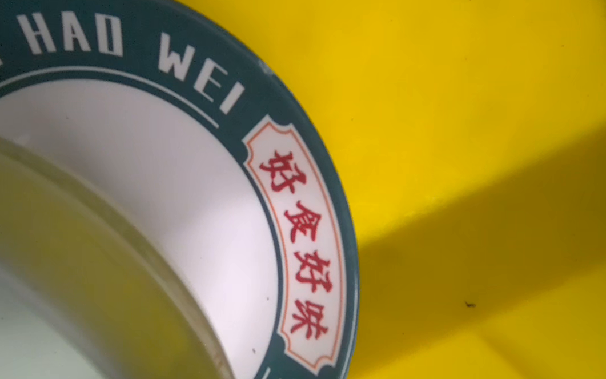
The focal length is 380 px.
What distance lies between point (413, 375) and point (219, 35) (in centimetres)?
16.1

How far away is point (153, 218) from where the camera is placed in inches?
5.56

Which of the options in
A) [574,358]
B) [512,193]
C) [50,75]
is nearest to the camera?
[50,75]

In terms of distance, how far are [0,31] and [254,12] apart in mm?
95

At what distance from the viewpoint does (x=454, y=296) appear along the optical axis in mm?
197

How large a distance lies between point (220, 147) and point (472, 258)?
12.9 centimetres

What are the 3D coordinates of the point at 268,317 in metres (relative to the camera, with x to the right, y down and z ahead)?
(-0.015, 0.047, 0.150)

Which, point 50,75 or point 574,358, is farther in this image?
point 574,358

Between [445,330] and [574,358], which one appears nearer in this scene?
[574,358]

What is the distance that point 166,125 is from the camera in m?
0.136

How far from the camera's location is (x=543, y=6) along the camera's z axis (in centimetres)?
18.0

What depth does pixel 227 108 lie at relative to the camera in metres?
0.132

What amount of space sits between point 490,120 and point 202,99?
0.125 meters

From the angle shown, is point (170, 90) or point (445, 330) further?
point (445, 330)

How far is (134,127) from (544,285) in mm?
195

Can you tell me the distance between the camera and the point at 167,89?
0.431 ft

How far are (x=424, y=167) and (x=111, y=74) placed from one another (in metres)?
0.135

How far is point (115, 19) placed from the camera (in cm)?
11.8

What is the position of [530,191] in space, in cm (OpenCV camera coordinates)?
(9.8, 0.1, 19.3)

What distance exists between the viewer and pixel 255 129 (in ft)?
0.437

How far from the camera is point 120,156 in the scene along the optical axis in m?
0.136

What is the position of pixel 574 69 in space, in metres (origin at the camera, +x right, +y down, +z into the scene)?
(0.110, -0.046, 0.186)

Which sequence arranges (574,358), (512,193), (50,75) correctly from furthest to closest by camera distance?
(512,193) > (574,358) > (50,75)
